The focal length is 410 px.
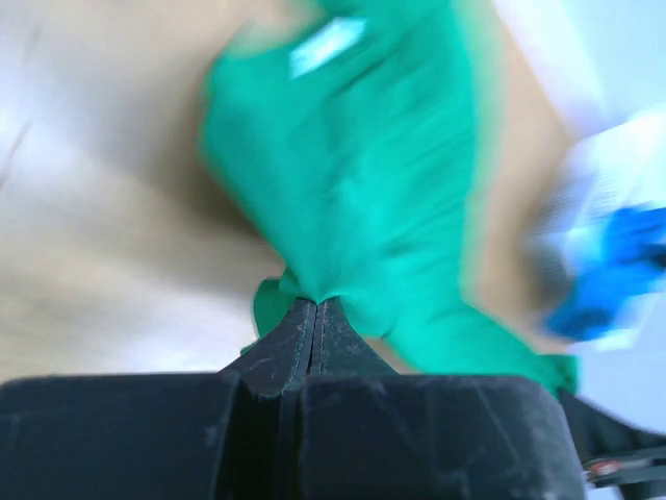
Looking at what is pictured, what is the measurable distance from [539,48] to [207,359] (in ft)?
2.221

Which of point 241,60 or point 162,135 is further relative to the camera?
point 241,60

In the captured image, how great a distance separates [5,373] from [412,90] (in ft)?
1.483

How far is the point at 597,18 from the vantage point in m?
0.567

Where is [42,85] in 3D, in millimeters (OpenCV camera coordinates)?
(-195, -113, 268)

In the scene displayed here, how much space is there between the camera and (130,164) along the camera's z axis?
0.305 metres

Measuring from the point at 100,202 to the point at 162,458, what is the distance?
1.030 ft

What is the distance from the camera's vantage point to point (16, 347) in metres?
0.272

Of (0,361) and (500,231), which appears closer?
(0,361)

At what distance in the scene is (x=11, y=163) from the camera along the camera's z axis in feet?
0.860

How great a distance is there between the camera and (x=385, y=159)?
43.7 cm

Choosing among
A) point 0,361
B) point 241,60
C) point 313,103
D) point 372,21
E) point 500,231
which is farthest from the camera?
point 500,231

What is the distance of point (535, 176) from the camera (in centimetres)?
69.4

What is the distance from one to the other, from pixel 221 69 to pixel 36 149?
0.151 meters

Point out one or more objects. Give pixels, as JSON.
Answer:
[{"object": "green t-shirt", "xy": [364, 177]}]

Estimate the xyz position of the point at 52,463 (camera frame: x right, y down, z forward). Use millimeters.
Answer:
(-21, 16, 30)

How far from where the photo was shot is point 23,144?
265 mm

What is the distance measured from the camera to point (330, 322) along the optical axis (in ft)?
0.361
